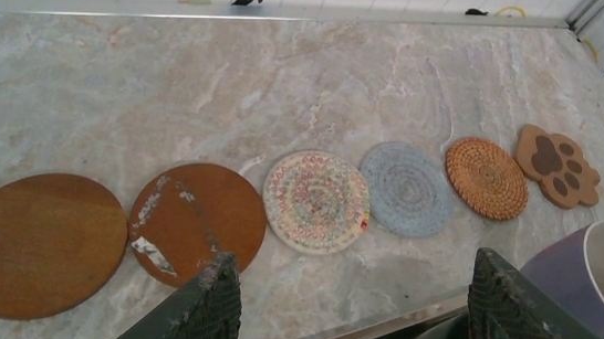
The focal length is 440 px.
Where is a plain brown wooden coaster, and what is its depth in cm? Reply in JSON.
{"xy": [61, 224], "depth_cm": 32.6}
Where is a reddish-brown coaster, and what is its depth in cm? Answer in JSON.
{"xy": [199, 210], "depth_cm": 36.7}
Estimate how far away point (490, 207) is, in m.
0.477
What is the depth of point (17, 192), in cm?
32.8
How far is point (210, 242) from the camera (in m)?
0.354
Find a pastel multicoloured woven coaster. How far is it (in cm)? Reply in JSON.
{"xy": [314, 193], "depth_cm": 41.7}
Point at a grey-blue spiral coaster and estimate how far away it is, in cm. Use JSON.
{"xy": [410, 202], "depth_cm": 44.7}
